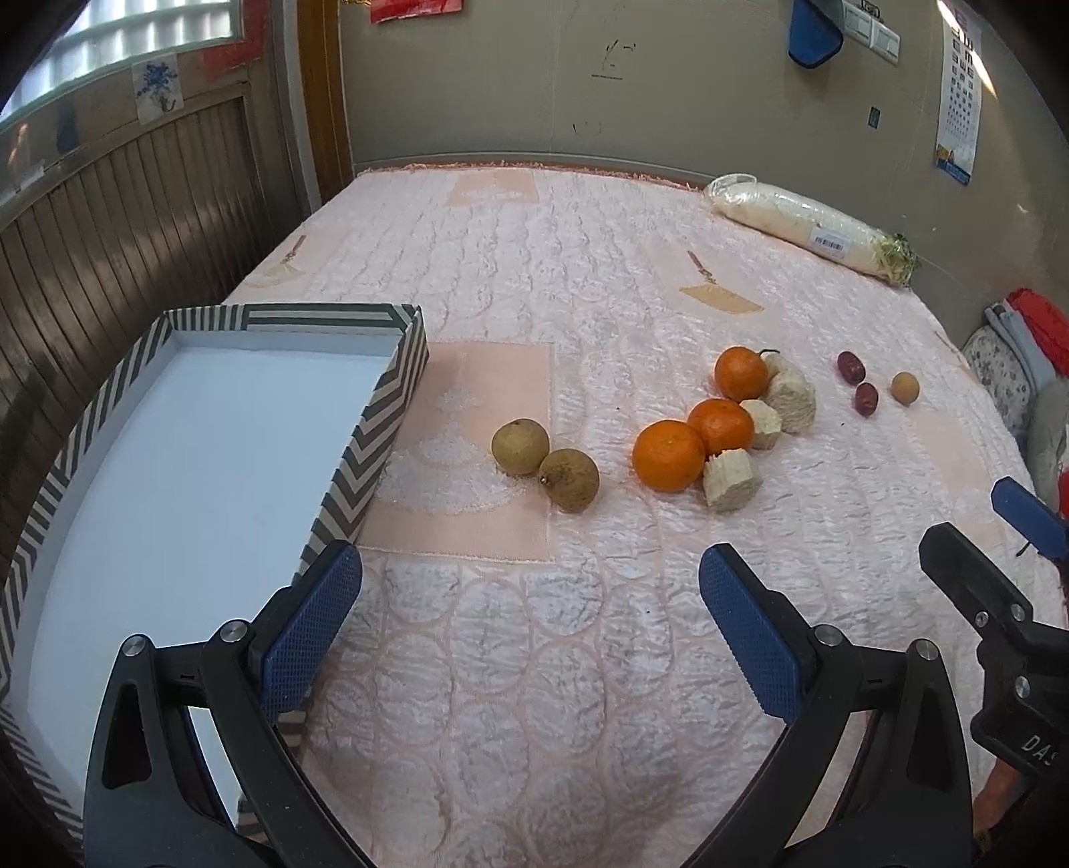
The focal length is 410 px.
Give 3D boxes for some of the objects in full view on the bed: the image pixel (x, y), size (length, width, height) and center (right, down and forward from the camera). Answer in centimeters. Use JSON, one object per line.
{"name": "white yam piece", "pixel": [730, 479], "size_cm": [2.4, 1.8, 2.5], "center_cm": [8.7, 2.2, 17.0]}
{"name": "brown kiwi fruit", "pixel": [570, 478], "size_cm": [2.4, 1.8, 2.1], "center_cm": [1.4, 2.1, 16.9]}
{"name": "brown kiwi fruit", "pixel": [519, 447], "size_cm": [2.1, 2.0, 2.1], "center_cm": [-0.6, 0.9, 17.7]}

